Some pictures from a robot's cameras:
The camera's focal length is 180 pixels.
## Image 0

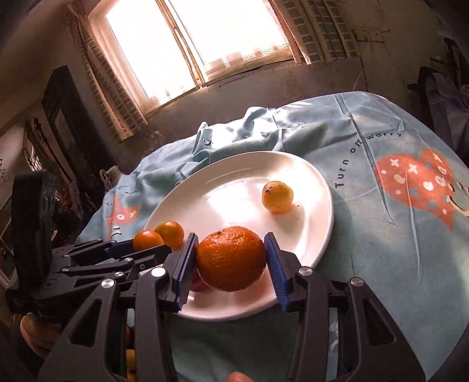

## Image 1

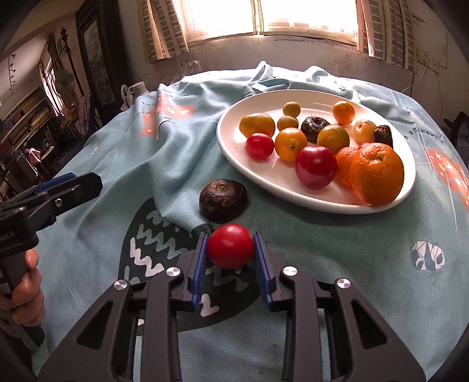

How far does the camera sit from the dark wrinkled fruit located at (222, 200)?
145 mm.
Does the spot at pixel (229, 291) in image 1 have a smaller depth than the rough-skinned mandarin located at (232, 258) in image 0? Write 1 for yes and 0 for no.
0
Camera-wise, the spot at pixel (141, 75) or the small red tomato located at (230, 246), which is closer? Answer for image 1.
The small red tomato located at (230, 246).
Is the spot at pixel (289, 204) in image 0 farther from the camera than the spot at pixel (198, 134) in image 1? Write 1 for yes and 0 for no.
0
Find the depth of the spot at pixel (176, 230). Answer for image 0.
221 mm.
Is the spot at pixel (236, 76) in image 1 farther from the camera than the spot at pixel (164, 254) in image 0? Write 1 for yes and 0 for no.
1
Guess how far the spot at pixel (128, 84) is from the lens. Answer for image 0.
938 mm.
